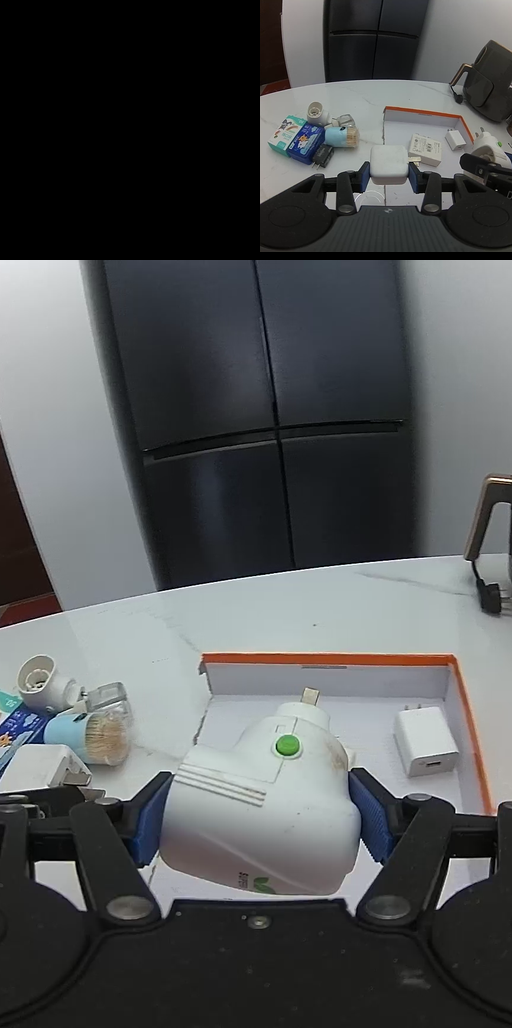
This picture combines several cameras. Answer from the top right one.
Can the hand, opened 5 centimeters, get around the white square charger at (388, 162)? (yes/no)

Yes

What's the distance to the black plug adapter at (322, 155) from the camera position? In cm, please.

Depth: 26.9 centimeters.

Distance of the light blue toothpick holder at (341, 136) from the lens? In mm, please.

That's 285 millimeters.

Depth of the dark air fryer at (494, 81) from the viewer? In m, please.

Roughly 0.389 meters.

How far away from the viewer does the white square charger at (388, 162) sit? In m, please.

0.140 meters, roughly.

